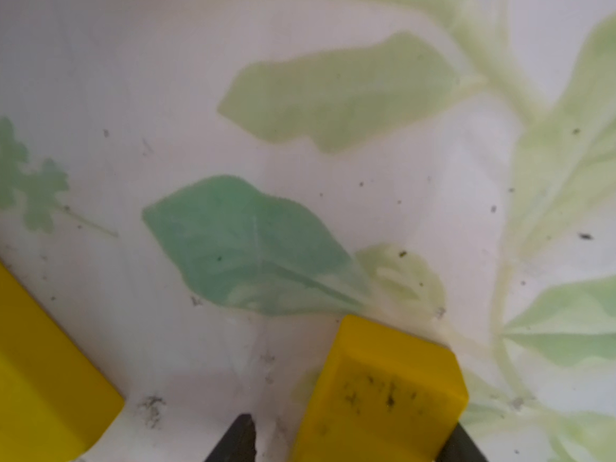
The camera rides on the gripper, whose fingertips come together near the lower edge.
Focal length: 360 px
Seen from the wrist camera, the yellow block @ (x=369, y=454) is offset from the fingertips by 0.5 cm right.
